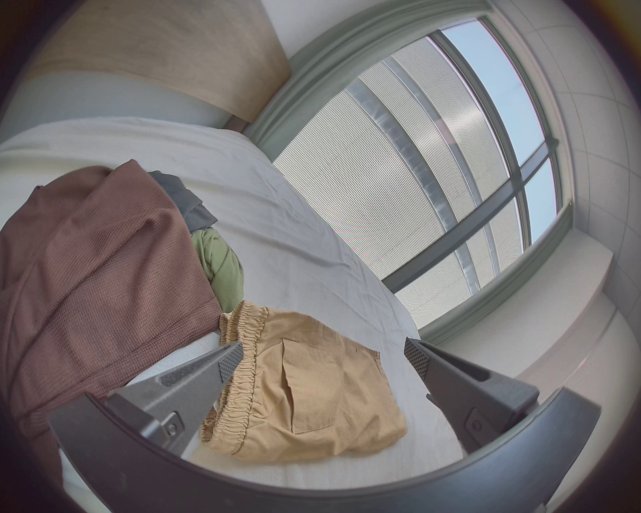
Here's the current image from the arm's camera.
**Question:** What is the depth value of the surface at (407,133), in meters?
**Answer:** 0.926 m

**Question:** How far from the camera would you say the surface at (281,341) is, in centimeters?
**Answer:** 21.5 cm

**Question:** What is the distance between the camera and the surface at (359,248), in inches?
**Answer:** 52.4 in

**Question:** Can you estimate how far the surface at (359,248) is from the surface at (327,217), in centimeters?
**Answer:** 35.3 cm

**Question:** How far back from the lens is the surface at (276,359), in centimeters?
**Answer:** 18.9 cm

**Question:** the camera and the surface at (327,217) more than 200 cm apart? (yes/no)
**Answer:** No

